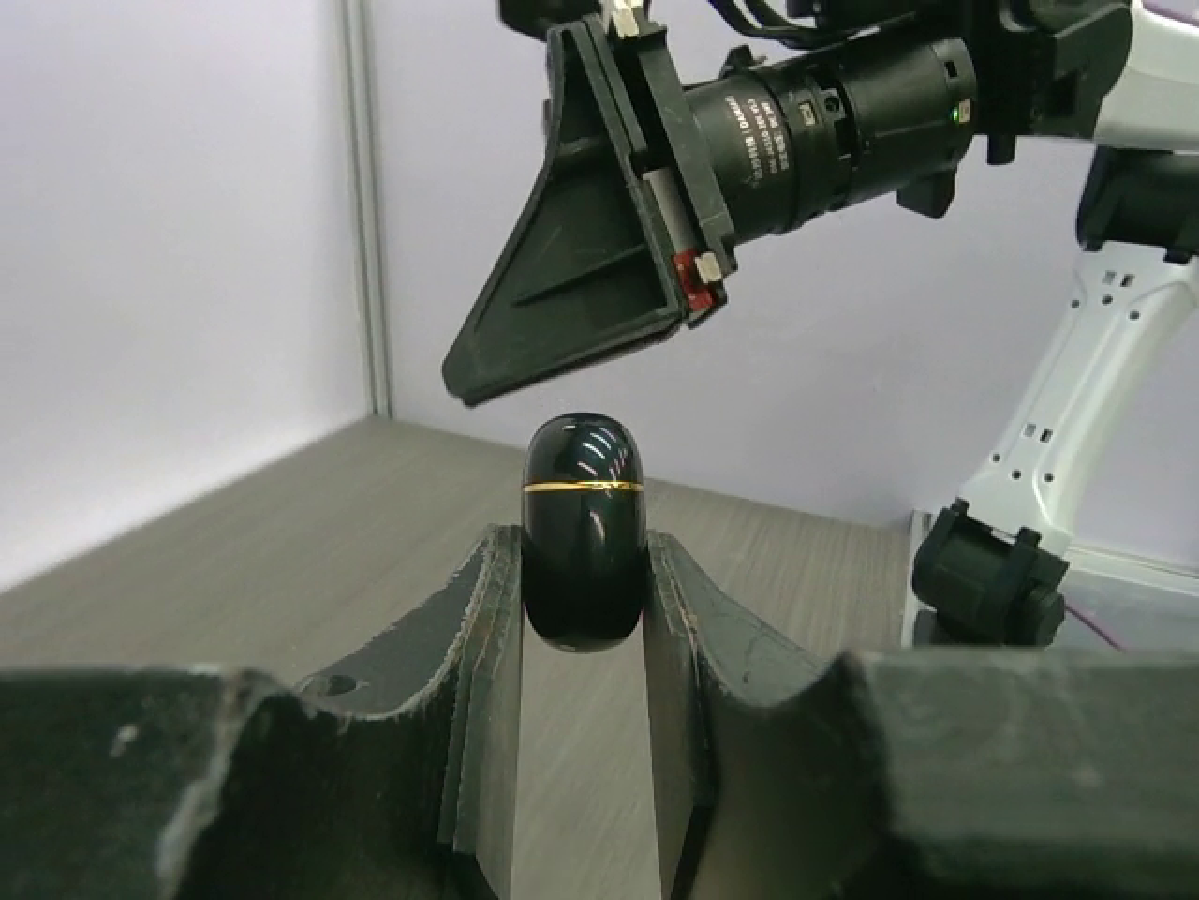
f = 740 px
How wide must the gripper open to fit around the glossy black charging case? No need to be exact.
2 centimetres
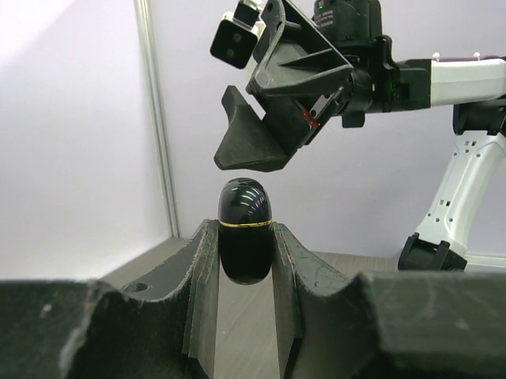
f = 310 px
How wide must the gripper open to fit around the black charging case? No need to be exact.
2 centimetres
